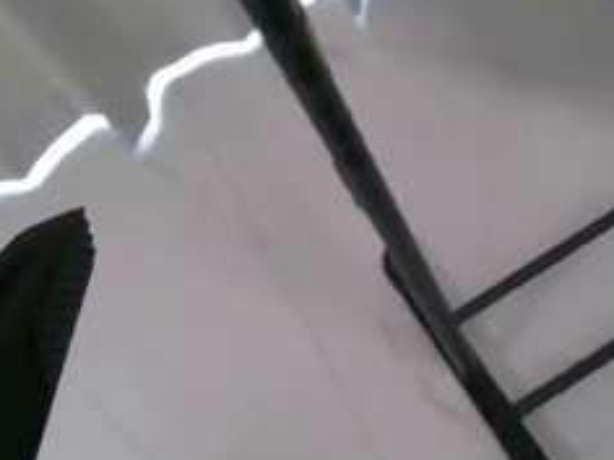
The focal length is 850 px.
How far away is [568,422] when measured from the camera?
0.996 m

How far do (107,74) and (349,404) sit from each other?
62.7cm

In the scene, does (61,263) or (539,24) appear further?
(539,24)

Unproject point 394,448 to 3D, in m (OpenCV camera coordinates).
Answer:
(0.111, 0.275, 1.049)

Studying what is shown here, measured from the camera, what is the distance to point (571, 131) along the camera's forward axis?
1.170 meters

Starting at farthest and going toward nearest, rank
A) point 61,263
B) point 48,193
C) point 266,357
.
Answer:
point 48,193, point 266,357, point 61,263

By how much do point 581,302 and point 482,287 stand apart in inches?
5.04

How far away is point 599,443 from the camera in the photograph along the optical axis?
0.973m

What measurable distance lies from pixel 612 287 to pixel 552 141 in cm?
23.3

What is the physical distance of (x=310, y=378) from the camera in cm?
112.8

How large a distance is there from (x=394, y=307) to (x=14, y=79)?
0.654 m

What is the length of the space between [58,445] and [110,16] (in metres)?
0.633

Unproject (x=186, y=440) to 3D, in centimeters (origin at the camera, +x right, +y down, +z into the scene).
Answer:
(-16.1, 28.7, 114.5)

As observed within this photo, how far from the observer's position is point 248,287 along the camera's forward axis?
4.009 ft

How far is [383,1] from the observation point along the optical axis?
1374mm

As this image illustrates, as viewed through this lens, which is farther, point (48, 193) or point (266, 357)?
point (48, 193)

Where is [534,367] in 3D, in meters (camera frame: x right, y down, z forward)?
(0.285, 0.173, 1.038)

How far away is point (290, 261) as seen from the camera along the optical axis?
1.220 metres

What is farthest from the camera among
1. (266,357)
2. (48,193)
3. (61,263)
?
(48,193)

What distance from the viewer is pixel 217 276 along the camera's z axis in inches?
49.01

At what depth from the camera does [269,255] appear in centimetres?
123.4

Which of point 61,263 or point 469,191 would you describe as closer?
point 61,263

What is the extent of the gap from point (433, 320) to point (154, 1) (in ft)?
2.373
